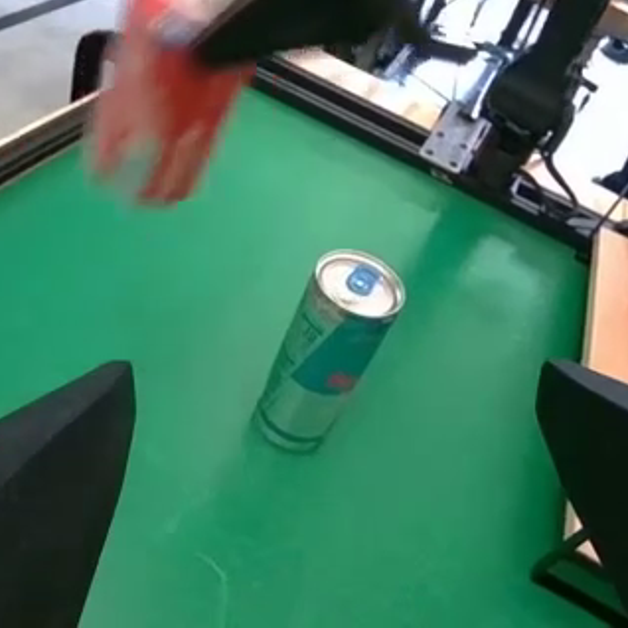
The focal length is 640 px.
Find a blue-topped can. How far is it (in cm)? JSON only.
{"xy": [354, 295], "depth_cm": 34.4}
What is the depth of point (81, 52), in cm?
66.7
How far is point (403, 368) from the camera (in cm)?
51.7
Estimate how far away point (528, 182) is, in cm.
73.5
